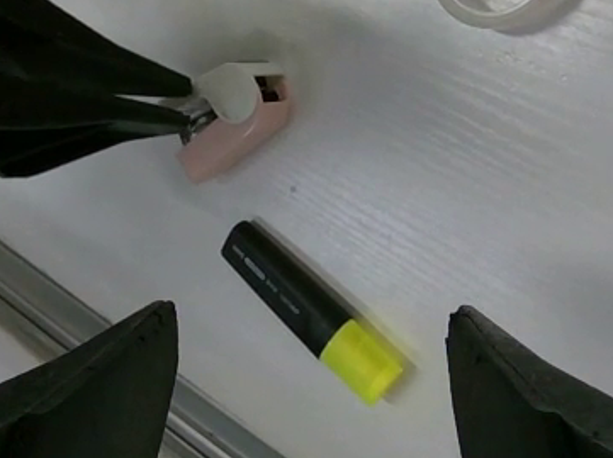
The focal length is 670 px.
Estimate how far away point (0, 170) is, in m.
0.267
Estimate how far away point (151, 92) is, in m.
0.280
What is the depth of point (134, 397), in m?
0.120
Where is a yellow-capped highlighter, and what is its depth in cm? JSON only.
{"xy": [338, 338], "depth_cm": 29.6}
